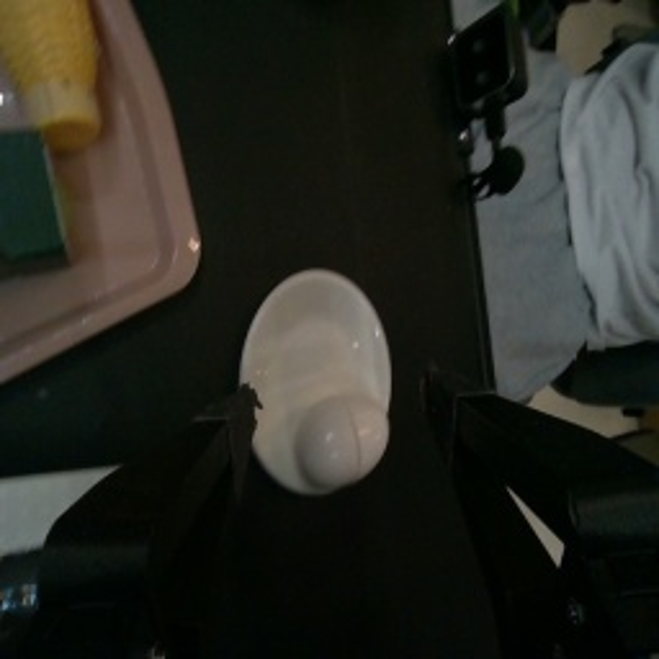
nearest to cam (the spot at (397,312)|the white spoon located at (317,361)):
white spoon located at (317,361)
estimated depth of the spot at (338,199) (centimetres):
26
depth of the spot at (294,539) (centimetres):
24
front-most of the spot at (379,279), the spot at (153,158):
spot at (153,158)
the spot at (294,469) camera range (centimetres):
23
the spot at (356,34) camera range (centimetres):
27
